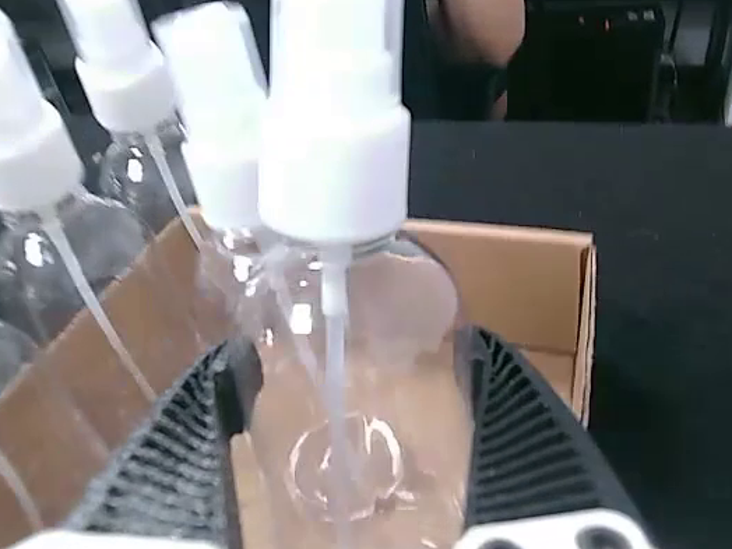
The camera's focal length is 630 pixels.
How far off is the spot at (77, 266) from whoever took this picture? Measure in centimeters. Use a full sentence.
Measured from the camera, the spot at (77, 266) is 15.8 cm away.
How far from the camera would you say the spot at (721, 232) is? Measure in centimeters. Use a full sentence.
From where the picture was taken, the spot at (721, 232) is about 25.9 cm away.
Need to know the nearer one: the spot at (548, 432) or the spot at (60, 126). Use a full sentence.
Looking at the spot at (548, 432) and the spot at (60, 126), what sits nearer the lens is the spot at (548, 432).
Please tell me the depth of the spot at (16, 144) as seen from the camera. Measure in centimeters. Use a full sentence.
The spot at (16, 144) is at a depth of 13.5 cm.
